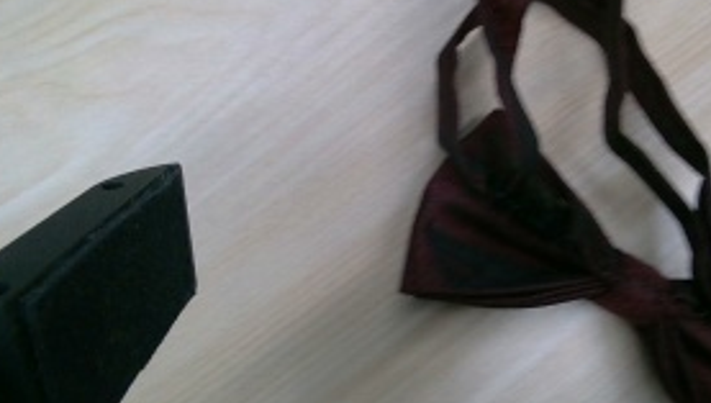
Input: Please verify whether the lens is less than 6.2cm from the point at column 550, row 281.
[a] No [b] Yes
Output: a
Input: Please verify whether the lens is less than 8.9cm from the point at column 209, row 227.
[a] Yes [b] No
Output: b
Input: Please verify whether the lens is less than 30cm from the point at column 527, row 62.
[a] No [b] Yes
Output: b
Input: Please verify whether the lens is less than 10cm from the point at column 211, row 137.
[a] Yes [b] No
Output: b
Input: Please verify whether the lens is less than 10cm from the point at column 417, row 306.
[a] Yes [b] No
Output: b
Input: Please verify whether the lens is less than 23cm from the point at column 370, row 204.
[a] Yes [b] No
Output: a
